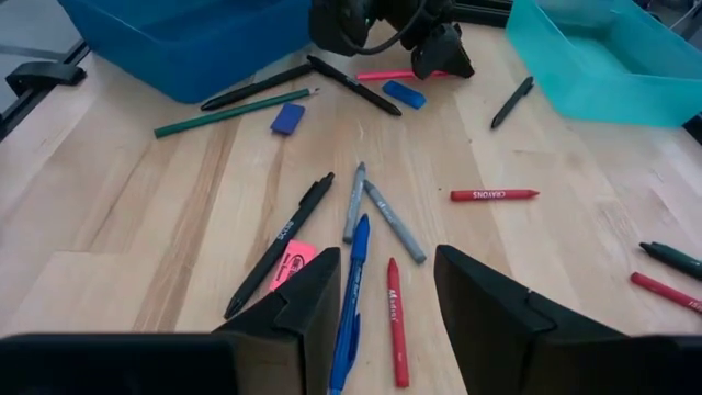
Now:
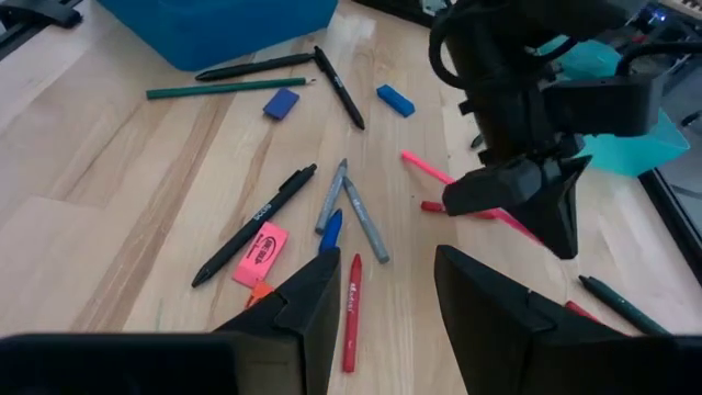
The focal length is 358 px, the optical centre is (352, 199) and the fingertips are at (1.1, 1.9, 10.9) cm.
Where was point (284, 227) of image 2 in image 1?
[311, 243]
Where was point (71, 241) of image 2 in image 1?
[99, 291]
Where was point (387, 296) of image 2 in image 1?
[431, 298]
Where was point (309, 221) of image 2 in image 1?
[336, 232]
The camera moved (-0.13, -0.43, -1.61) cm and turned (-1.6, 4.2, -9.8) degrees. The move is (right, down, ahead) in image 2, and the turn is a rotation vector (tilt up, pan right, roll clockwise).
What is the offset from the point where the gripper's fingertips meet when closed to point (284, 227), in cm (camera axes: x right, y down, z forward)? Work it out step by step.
Match in image 1: (311, 243)
Lens distortion: small
Corrected for the turn = (311, 243) rotated by (1.6, -4.2, 9.8) degrees = (278, 223)
Shift in x = 278 - 284 = -6 px, too small to triangulate
Depth by eye ≈ 28.2 cm
Right of the camera = (x - centre x) × depth / focal length = (284 - 352) × 28.2 / 358 = -5.4 cm
Down from the camera = (y - centre y) × depth / focal length = (227 - 199) × 28.2 / 358 = 2.2 cm
From the fingertips = (right, down, depth) - fingertips = (-5.4, 2.2, 28.2) - (1.1, 1.9, 10.9) = (-6.5, 0.3, 17.3) cm
Would the fingertips close on that exact spot? no
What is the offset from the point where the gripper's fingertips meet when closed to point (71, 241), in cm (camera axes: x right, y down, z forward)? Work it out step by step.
Match in image 1: (99, 291)
Lens distortion: small
Corrected for the turn = (99, 291) rotated by (1.6, -4.2, 9.8) degrees = (47, 237)
Shift in x = 47 - 71 = -24 px
Pixels from centre = 47 - 352 = -305 px
Depth = (focal length × move right - pixels from centre × move ahead) / shift = (358 × (-0.13) - (-305) × (-1.61)) / (-24) = (-46.54 - 491.05) / (-24) = -537.59 / (-24) = 22.4 cm
Right of the camera ≈ -17.8 cm
Down from the camera ≈ 2.7 cm
From the fingertips = (right, down, depth) - fingertips = (-17.8, 2.7, 22.4) - (1.1, 1.9, 10.9) = (-18.9, 0.8, 11.5) cm
Would the fingertips close on that exact spot? no
